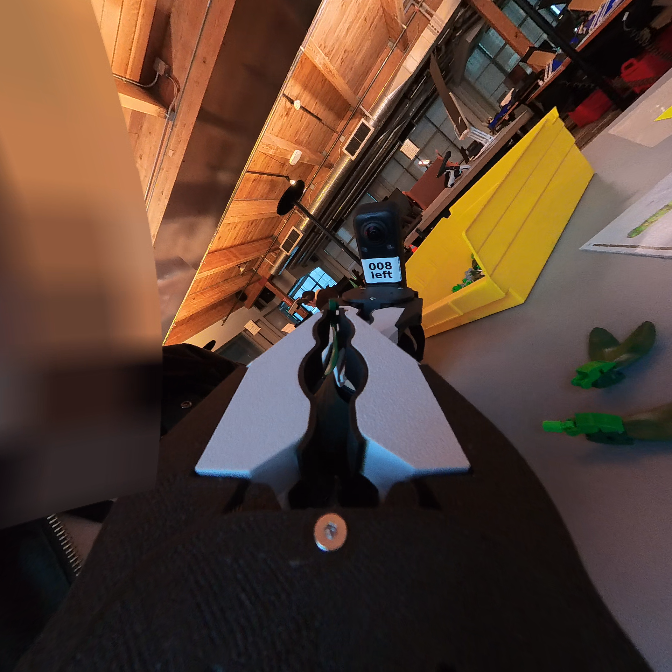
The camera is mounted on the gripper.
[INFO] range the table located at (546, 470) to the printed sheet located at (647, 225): 0.226 m.
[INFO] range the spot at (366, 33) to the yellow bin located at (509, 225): 6.569 m.
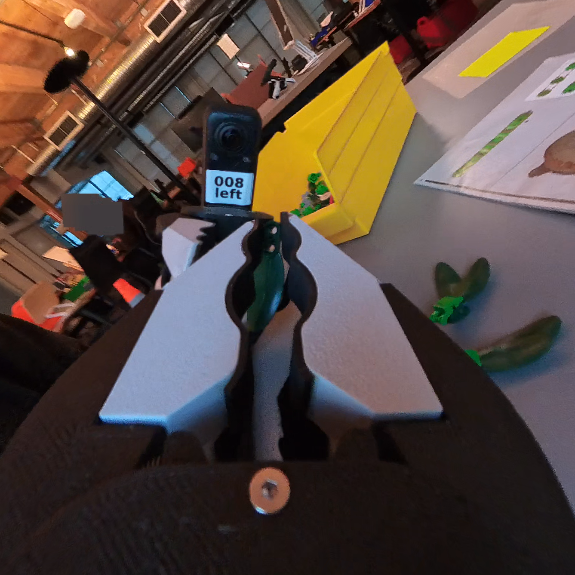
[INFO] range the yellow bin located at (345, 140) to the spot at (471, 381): 0.306 m.
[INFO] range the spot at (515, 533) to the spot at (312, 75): 1.696 m.
